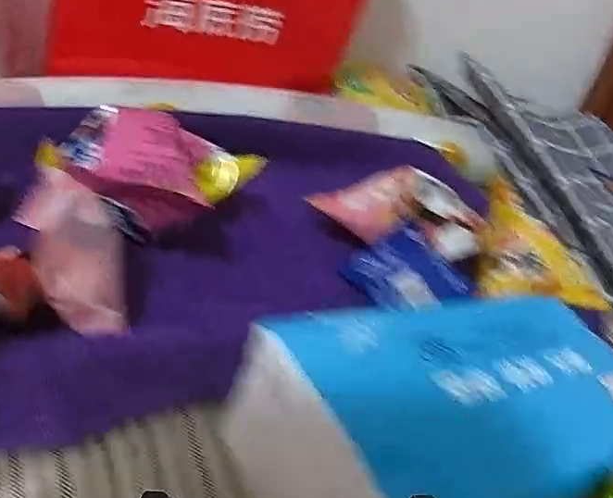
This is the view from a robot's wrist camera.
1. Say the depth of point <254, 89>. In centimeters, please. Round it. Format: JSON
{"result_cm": 40}
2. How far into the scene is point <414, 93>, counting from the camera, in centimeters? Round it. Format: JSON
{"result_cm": 57}
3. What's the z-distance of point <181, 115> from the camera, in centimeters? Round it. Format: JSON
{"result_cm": 35}
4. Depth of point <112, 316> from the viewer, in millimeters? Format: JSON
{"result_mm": 203}
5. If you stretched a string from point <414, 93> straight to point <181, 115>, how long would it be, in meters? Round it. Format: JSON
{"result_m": 0.30}
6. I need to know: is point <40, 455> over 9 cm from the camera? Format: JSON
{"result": true}
